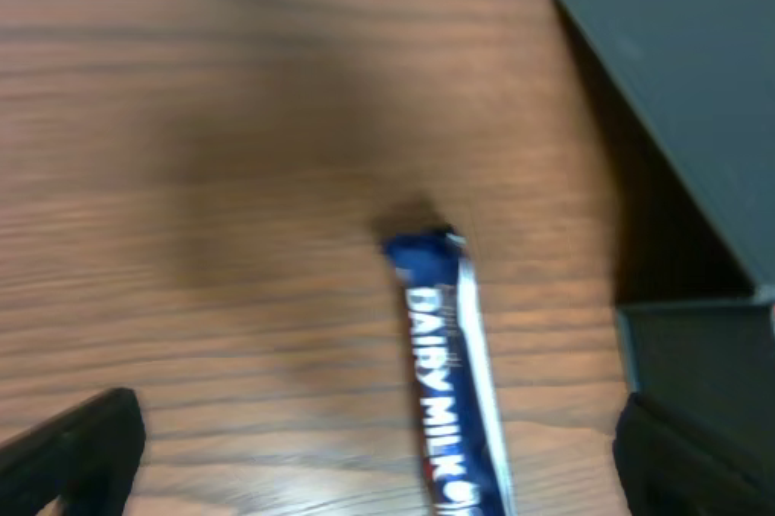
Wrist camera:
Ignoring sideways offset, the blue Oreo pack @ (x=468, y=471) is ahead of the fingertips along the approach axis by 61 millimetres.
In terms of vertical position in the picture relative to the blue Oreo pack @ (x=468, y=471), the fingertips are further up.
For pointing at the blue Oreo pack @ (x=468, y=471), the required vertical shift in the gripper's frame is down.
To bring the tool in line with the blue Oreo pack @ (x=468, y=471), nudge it right.
